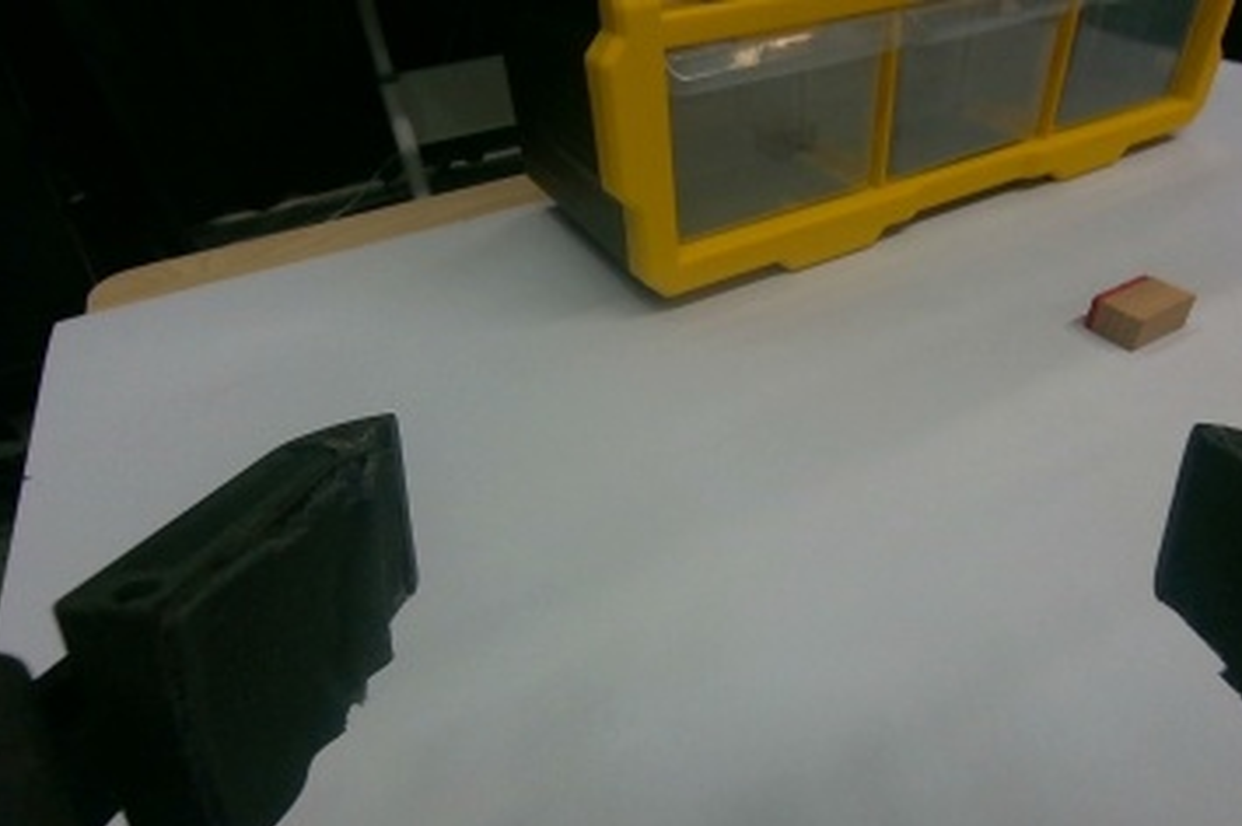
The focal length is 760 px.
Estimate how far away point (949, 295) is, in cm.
34.9
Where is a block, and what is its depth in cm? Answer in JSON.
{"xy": [1142, 313], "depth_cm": 30.3}
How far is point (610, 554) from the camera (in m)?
0.239
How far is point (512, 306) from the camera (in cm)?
35.7
